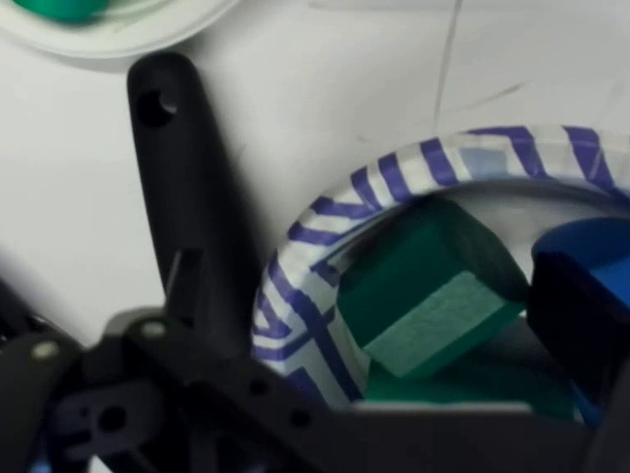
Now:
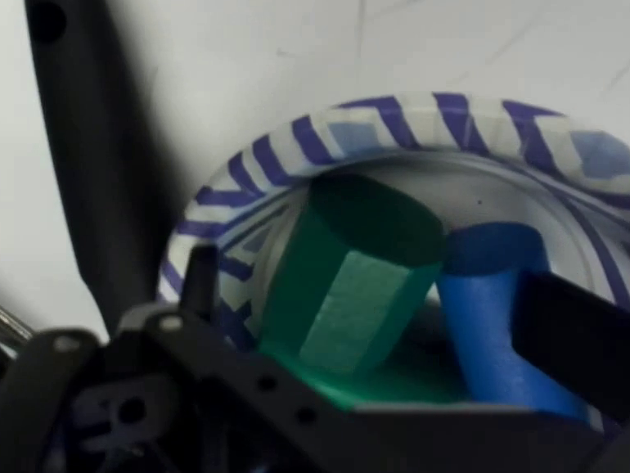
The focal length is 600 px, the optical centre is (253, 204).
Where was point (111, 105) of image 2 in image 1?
[207, 182]
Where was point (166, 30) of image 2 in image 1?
[254, 114]
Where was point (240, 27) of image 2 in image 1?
[323, 115]
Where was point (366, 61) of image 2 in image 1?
hidden
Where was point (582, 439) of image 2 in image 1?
on the gripper
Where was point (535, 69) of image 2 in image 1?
hidden
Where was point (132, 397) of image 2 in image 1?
on the gripper
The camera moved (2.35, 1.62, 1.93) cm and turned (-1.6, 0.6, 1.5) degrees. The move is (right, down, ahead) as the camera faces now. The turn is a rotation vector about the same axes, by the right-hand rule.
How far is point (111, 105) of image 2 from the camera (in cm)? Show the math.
In image 1: (207, 182)
Lens distortion: small
Without the rotation = (207, 182) rotated by (1.6, -0.6, -1.5) degrees = (200, 166)
Disparity in x = 200 - 111 = 89 px
Pixels from centre = 200 - 253 = -53 px
Depth = (focal length * move right - pixels from centre * move ahead) / disparity = (600 * 2.35 - (-53) * 1.93) / 89 = (1410 - (-102.29)) / 89 = 1512.29 / 89 = 17.0 cm
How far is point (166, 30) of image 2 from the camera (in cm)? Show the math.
In image 1: (254, 114)
Lens distortion: small
Without the rotation = (254, 114) rotated by (1.6, -0.6, -1.5) degrees = (245, 97)
Disparity in x = 245 - 166 = 79 px
Pixels from centre = 245 - 253 = -8 px
Depth = (focal length * move right - pixels from centre * move ahead) / disparity = (600 * 2.35 - (-8) * 1.93) / 79 = (1410 - (-15.44)) / 79 = 1425.44 / 79 = 18.0 cm
